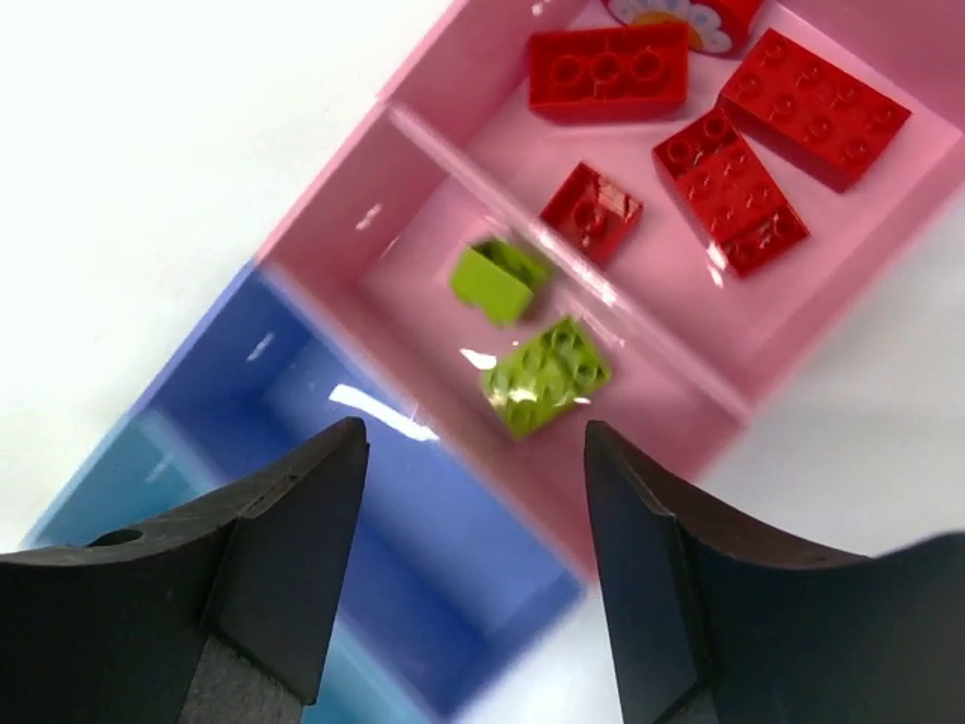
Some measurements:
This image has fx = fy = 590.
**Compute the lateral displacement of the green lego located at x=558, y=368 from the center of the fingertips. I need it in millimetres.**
The left/right displacement of the green lego located at x=558, y=368 relative to the tool tip is 31 millimetres right.

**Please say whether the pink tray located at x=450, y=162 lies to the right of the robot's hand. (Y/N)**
N

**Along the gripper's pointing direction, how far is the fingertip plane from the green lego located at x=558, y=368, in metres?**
The forward offset of the green lego located at x=558, y=368 from the gripper's fingertips along the tool axis is 0.071 metres.

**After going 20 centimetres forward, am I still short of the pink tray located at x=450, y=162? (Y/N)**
N

